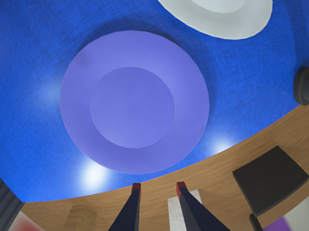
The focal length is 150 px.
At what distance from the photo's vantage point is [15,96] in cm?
21.1

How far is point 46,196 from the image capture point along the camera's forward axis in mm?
337

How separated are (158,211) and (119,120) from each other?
5.392ft

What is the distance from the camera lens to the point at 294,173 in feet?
2.489

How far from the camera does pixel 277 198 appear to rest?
706mm

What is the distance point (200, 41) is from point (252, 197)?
1266 millimetres

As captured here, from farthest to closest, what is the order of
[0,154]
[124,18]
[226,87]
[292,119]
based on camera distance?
[292,119], [0,154], [226,87], [124,18]

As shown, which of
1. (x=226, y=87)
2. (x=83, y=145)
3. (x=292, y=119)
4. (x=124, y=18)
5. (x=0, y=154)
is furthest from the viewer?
(x=292, y=119)

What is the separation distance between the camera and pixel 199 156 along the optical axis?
0.853 feet

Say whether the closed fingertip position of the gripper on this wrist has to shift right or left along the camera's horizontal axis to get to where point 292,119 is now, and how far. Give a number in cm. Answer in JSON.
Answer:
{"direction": "right", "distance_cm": 141.1}

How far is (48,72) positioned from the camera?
0.199 meters

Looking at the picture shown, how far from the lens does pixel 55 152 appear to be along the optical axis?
0.856 feet

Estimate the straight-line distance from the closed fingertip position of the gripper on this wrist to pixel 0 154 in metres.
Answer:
0.552

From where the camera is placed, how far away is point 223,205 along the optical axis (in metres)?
1.453

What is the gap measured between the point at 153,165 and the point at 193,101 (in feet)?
0.428

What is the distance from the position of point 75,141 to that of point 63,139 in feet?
0.157

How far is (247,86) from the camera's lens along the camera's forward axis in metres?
0.209

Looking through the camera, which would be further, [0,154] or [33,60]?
[0,154]

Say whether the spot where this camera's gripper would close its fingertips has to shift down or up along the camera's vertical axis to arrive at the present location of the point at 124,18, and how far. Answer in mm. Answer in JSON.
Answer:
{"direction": "up", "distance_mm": 213}

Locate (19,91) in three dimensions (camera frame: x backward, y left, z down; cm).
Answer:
(-20.8, 28.1, -5.0)

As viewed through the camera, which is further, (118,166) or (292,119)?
(292,119)

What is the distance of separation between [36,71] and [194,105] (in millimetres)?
287

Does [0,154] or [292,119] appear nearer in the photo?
[0,154]

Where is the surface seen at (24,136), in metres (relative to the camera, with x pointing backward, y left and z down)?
(-0.248, 0.313, 0.052)

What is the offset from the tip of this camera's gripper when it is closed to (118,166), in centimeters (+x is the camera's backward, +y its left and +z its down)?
(-11.2, 6.9, 2.0)

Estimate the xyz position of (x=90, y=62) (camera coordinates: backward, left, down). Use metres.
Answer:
(-0.184, 0.092, -0.076)

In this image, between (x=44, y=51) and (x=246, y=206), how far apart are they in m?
2.493
